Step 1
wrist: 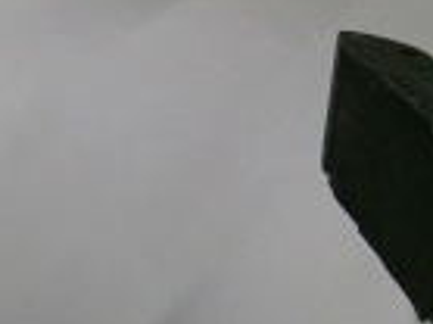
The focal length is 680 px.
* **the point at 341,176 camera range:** 11.1 centimeters
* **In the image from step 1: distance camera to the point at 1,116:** 18.6 centimeters
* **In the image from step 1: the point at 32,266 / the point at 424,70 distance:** 10.5 centimeters
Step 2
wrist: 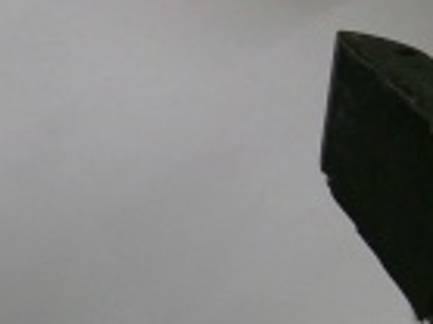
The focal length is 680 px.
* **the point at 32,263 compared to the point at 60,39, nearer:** the point at 32,263
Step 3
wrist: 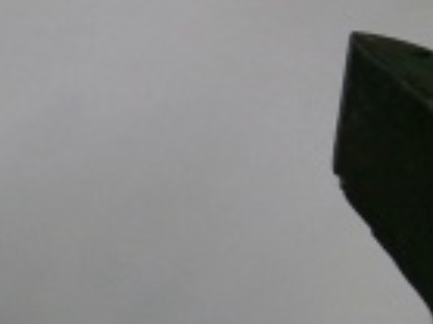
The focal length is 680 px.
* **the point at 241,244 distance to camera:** 21.6 centimeters
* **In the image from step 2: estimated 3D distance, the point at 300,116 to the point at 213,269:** 6.5 centimeters
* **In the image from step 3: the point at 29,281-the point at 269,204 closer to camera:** the point at 29,281
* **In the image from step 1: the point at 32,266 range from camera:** 16.4 centimeters
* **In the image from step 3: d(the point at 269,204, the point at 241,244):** 1.8 centimeters
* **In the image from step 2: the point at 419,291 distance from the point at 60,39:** 16.1 centimeters
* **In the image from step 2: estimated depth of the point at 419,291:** 9.2 centimeters
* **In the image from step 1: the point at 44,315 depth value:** 15.8 centimeters
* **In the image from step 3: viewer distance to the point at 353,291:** 21.6 centimeters
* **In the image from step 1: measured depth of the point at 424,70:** 10.0 centimeters
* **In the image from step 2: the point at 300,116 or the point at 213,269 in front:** the point at 213,269
